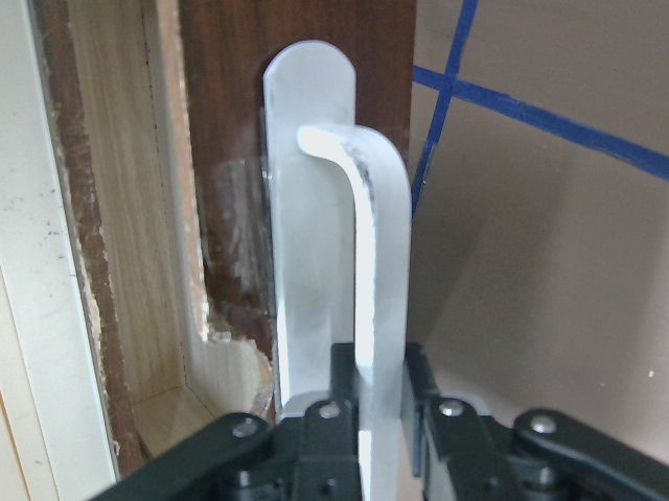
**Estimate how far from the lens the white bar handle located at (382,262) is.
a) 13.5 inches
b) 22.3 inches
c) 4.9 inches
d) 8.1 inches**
c

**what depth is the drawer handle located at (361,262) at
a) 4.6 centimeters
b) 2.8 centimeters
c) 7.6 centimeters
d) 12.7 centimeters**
d

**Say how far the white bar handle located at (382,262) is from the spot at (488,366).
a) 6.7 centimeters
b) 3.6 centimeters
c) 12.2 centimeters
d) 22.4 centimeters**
d

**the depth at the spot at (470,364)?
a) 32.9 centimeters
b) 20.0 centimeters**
a

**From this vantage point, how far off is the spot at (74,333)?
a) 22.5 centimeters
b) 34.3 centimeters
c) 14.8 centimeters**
a

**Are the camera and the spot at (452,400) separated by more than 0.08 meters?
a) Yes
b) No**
a

